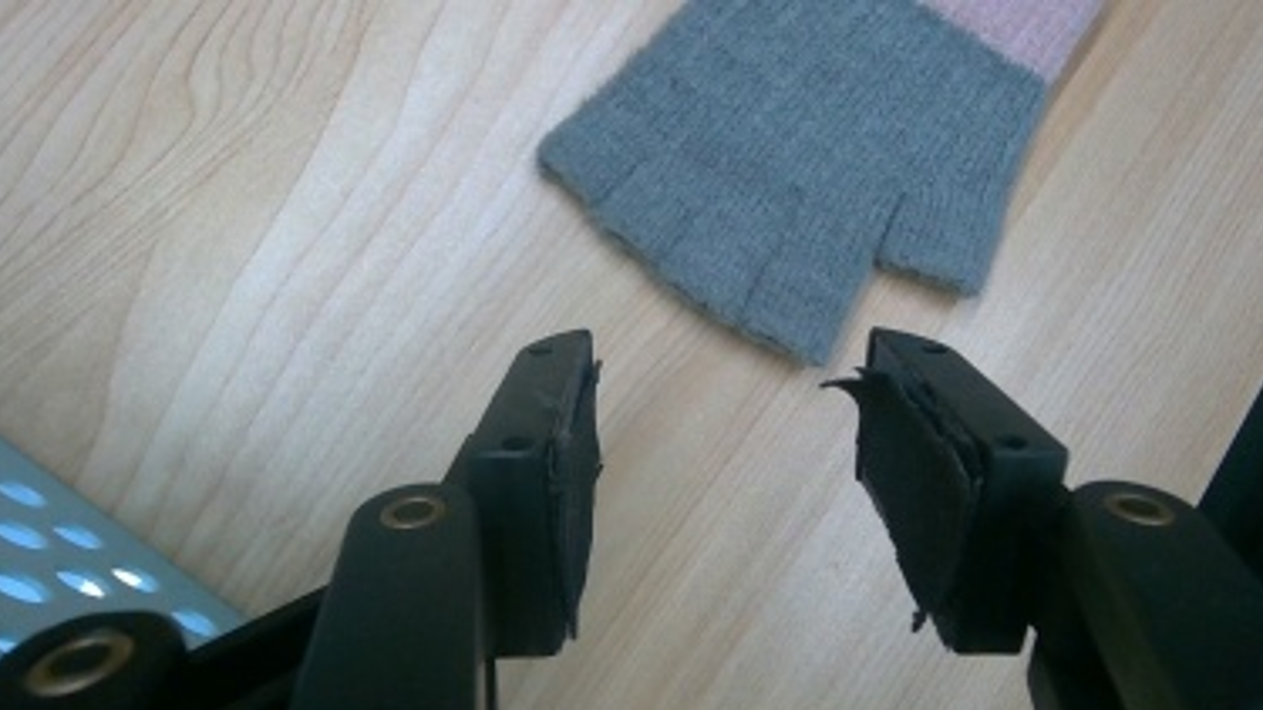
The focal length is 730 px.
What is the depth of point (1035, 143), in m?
0.206
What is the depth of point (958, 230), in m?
0.192
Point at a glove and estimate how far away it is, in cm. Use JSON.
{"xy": [796, 146], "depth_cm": 19.2}
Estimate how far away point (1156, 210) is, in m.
0.206
